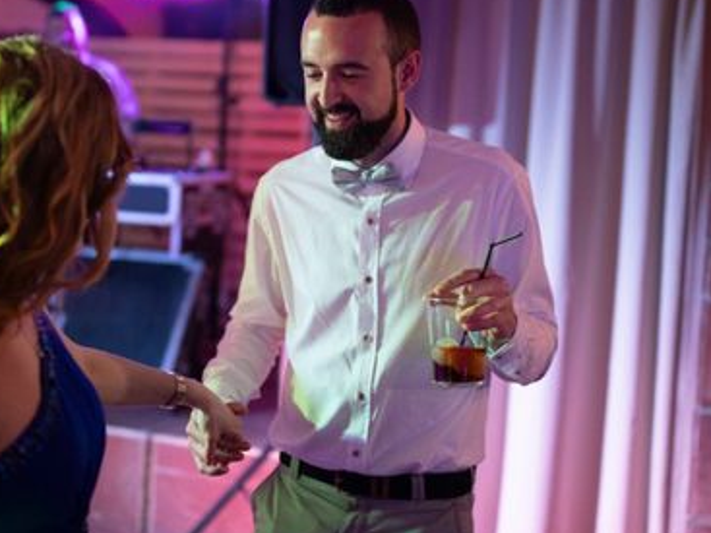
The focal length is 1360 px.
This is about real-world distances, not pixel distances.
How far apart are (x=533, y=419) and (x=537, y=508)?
0.90ft

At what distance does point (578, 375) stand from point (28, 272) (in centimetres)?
305

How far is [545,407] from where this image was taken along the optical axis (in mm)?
4166

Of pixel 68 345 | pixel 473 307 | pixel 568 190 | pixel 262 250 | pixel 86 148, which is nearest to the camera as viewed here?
pixel 86 148

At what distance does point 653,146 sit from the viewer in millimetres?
4059

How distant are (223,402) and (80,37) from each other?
17.1 ft

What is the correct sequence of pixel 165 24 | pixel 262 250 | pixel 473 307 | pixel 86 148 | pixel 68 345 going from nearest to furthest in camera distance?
pixel 86 148 < pixel 68 345 < pixel 473 307 < pixel 262 250 < pixel 165 24

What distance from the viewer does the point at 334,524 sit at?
2152mm

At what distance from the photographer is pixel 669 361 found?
4080 mm

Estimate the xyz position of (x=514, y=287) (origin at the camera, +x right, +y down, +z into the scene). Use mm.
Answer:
(262, 35, 2265)

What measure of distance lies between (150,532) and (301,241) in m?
2.83

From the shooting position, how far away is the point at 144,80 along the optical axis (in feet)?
32.2

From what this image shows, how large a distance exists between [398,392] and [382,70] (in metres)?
0.52

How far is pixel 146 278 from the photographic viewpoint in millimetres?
5919

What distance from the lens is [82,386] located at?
1.50 m

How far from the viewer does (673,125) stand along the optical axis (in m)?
4.01

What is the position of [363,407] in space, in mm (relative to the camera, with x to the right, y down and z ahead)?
(12, 227, 2192)

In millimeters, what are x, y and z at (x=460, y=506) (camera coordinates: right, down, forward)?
(165, 381, 2182)

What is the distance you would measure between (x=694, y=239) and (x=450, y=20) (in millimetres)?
1004

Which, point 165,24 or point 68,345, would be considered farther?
point 165,24

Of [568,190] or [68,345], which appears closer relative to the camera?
[68,345]

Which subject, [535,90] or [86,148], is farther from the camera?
[535,90]

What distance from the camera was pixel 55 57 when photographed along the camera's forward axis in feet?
4.51
